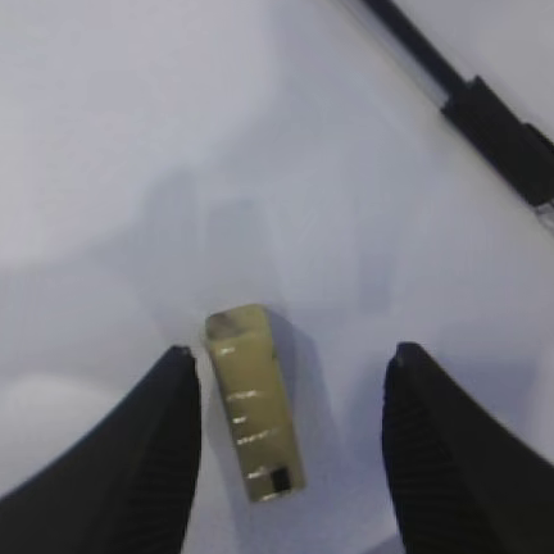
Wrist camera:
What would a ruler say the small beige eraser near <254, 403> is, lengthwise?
3.6 cm

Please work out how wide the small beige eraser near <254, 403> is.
1.2 cm

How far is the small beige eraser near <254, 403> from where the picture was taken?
11.5 cm

